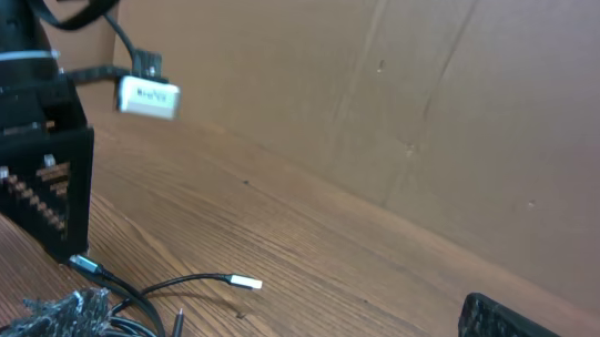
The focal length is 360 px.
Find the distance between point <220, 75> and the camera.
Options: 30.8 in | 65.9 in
30.8 in
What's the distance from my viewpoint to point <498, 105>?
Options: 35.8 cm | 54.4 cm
54.4 cm
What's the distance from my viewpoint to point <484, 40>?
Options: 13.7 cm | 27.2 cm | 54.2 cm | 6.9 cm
54.2 cm
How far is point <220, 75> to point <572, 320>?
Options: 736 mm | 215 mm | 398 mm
736 mm
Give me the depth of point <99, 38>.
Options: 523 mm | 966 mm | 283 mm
966 mm
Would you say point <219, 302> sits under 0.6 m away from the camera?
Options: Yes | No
Yes
